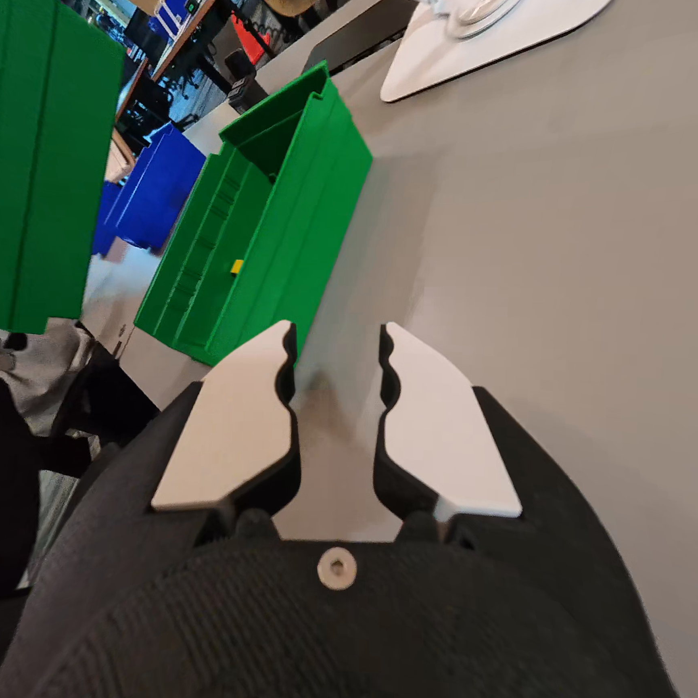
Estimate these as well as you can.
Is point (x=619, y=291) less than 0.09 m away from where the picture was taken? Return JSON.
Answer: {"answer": false}
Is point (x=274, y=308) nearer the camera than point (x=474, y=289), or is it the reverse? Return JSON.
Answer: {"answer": "point (x=474, y=289)"}
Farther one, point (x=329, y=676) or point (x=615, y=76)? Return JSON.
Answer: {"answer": "point (x=615, y=76)"}
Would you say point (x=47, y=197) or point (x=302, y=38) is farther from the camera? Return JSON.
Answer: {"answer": "point (x=302, y=38)"}
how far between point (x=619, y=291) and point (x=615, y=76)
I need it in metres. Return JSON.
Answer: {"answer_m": 0.164}
